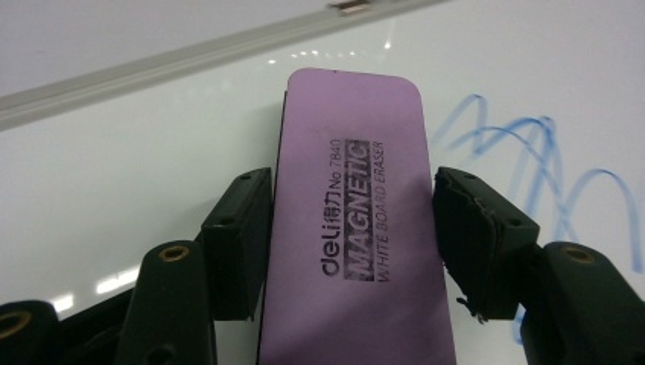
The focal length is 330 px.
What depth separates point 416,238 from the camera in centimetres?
8.7

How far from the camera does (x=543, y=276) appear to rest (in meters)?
0.061

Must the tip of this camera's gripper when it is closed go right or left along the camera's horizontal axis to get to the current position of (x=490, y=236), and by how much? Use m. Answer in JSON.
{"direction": "right", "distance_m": 0.026}

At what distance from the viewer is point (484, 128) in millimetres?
156

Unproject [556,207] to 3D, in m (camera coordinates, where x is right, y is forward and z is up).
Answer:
(0.100, 0.140, -0.011)

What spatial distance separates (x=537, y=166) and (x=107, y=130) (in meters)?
0.190

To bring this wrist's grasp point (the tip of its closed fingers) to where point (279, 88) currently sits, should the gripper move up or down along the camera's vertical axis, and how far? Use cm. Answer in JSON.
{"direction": "up", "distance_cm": 5.2}

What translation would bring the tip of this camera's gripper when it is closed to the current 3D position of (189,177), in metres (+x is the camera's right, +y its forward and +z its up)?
(-0.063, 0.019, 0.010)

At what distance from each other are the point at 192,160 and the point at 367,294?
0.306 ft

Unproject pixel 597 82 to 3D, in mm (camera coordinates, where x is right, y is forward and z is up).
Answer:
(148, 177, 54)

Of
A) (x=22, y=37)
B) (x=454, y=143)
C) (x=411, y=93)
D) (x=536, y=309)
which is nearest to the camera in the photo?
(x=536, y=309)

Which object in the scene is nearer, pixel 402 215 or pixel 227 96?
pixel 402 215

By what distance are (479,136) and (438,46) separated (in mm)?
59

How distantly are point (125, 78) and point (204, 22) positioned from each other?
6.0 cm

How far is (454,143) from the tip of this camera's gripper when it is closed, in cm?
6.8

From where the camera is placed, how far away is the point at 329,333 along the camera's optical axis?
0.244 ft

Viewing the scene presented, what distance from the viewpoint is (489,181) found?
0.143 m

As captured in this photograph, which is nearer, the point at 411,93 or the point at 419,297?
the point at 419,297

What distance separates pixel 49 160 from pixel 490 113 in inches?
7.69

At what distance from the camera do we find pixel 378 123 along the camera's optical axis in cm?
10.2

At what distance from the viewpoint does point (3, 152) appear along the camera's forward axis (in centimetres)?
13.1

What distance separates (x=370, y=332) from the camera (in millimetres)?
75

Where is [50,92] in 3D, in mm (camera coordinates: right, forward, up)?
(-120, 145, 40)

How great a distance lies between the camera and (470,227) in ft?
0.248

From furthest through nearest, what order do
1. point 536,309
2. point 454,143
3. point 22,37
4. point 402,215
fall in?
1. point 22,37
2. point 454,143
3. point 402,215
4. point 536,309

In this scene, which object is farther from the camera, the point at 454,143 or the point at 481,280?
the point at 454,143

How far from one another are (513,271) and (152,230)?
11.6cm
